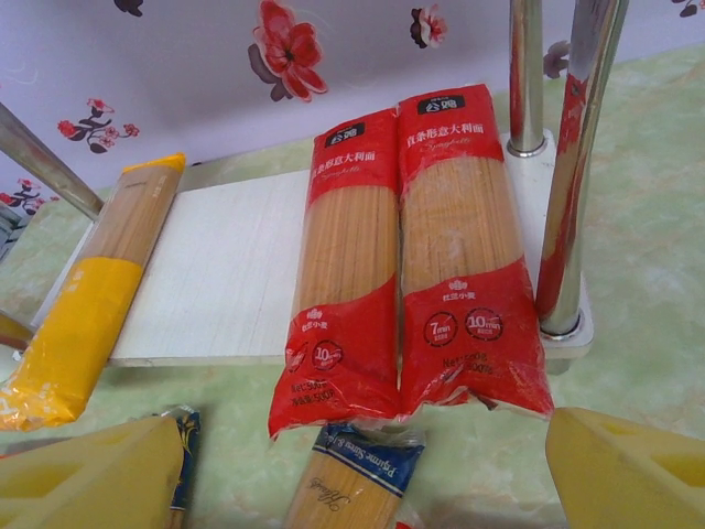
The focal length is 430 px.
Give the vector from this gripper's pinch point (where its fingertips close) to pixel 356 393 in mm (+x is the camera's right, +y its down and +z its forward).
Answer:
(-1, 36, 148)

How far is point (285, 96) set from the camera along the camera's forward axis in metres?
0.527

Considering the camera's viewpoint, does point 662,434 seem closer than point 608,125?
Yes

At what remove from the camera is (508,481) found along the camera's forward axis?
27.6cm

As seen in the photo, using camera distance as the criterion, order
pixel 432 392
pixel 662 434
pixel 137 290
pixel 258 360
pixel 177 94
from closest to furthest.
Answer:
pixel 662 434
pixel 432 392
pixel 258 360
pixel 137 290
pixel 177 94

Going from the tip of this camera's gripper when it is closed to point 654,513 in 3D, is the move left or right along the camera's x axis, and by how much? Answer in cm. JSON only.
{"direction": "right", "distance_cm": 4.2}

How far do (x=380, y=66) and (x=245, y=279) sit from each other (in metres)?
0.294

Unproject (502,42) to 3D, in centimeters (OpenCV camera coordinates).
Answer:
(15.7, -23.8, 45.5)

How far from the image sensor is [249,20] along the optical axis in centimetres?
45.6

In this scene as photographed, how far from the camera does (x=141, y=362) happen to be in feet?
1.171

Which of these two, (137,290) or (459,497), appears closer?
(459,497)

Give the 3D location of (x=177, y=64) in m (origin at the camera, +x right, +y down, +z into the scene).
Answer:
(-0.210, -0.237, 0.503)

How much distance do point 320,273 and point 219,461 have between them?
185 mm

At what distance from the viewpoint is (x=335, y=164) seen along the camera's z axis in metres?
0.361

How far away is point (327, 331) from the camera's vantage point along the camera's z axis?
261mm

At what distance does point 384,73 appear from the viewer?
1.616 feet

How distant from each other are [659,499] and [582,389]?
10.34 inches

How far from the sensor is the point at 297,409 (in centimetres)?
25.0

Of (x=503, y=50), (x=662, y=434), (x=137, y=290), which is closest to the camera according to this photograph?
(x=662, y=434)

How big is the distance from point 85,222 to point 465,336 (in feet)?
2.037

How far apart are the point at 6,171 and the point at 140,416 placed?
524mm

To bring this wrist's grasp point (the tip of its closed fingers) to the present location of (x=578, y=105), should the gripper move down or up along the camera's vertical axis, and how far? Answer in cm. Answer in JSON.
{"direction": "up", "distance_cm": 9.3}

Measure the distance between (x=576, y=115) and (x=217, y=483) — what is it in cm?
34.8

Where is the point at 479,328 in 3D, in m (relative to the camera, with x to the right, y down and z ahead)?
(0.067, 0.035, 0.233)

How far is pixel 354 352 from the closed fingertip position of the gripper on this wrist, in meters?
0.162

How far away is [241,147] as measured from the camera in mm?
592

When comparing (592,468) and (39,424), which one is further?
(39,424)
